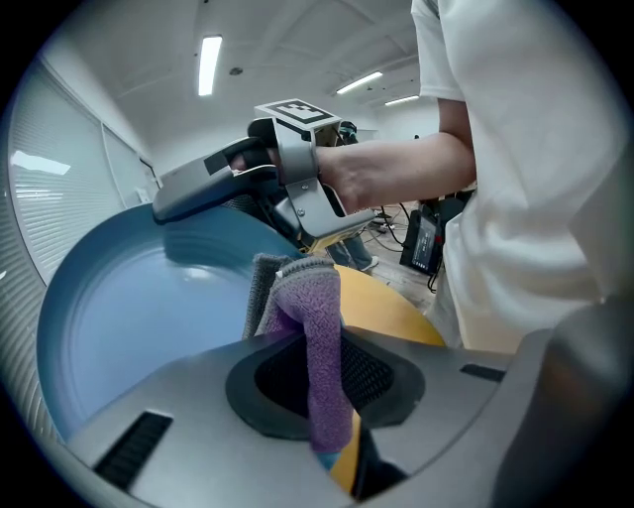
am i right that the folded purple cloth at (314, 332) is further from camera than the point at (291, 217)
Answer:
No.
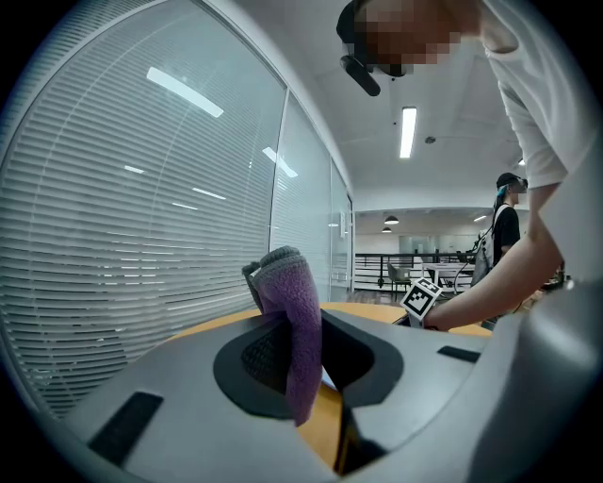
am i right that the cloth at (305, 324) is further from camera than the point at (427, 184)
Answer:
No.
